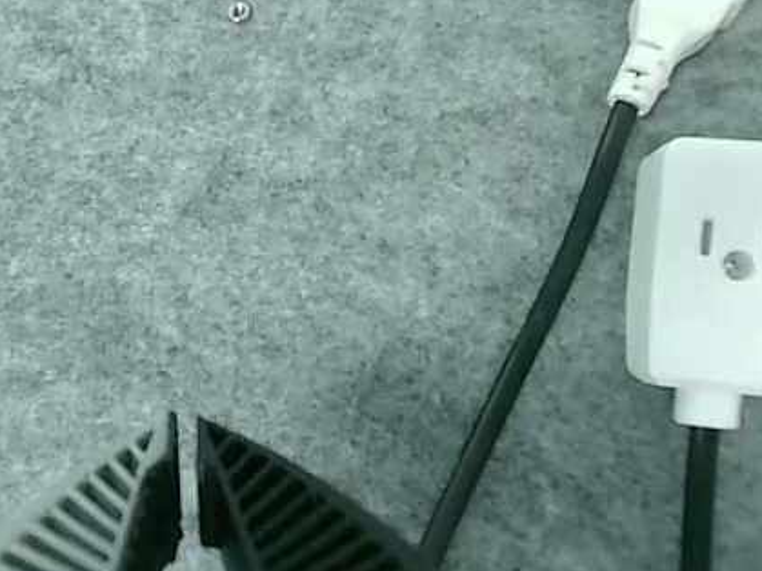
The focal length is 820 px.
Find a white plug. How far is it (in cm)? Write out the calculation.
Location: (728, 217)
Edge pixels: (708, 426), (734, 140)
Size in the image = sqrt((734 - 708)^2 + (426 - 140)^2) = 287 px
Real size: about 5.6 cm
Depth = focal length * real size / size in the image = 820 * 5.6 / 287 = 16.0 cm
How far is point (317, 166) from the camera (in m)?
0.193
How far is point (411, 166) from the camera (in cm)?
19.1
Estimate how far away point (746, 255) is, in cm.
15.8
